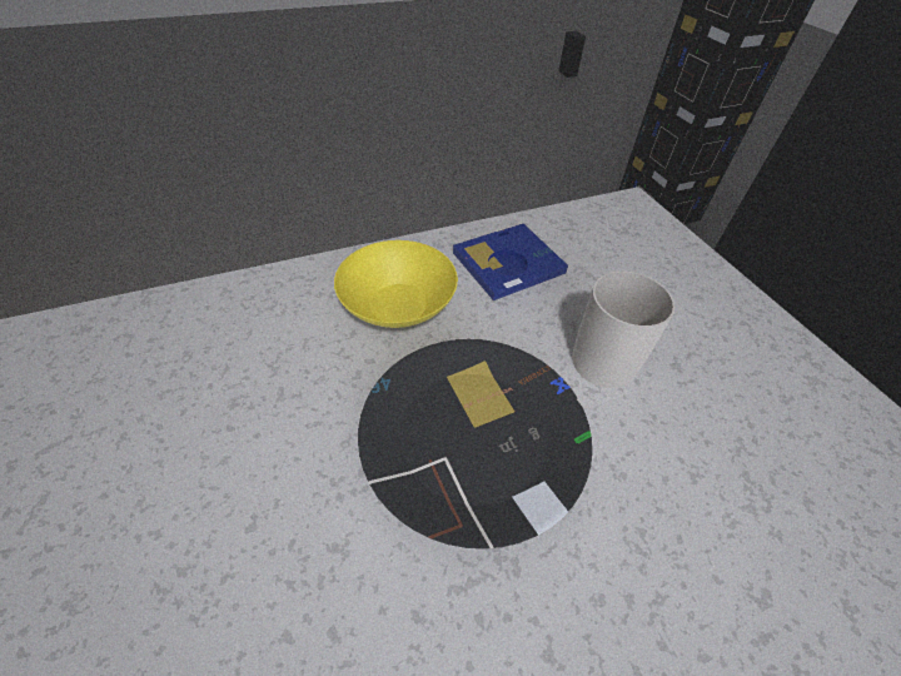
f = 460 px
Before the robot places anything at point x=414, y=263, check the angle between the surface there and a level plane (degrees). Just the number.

47

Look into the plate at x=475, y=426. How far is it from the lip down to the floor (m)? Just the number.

0.008

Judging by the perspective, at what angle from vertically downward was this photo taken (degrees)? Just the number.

41

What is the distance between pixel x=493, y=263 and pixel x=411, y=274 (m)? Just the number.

0.077

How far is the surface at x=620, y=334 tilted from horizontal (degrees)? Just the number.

90

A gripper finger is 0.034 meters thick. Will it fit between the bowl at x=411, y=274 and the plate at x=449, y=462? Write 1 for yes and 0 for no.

0

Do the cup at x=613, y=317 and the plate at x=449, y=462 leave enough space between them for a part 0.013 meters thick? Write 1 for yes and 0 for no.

1

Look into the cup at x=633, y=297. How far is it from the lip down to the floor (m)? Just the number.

0.063

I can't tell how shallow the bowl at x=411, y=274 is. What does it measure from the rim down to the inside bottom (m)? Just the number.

0.028

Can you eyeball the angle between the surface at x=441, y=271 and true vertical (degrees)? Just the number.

37

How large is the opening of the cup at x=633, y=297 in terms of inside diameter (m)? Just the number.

0.050

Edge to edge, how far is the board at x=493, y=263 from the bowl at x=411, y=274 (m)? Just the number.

0.034

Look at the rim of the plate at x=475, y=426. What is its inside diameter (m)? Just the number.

0.147

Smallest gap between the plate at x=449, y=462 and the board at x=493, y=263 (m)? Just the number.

0.055

